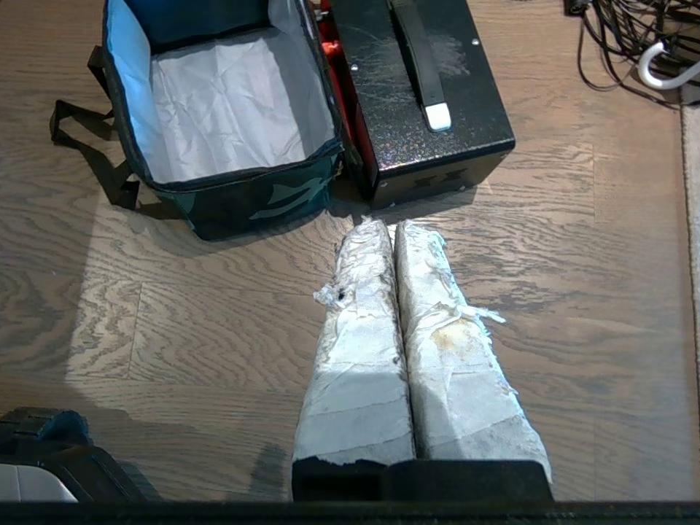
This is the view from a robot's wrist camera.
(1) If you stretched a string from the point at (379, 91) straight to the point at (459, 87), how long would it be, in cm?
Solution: about 9.4 centimeters
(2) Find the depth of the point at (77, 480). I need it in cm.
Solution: about 35.9 centimeters
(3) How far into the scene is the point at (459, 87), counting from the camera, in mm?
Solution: about 544 millimeters
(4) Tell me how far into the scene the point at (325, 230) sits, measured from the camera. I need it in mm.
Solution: about 638 millimeters
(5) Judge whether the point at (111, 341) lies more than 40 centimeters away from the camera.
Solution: yes
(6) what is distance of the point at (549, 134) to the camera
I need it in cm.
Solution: about 67.5 centimeters
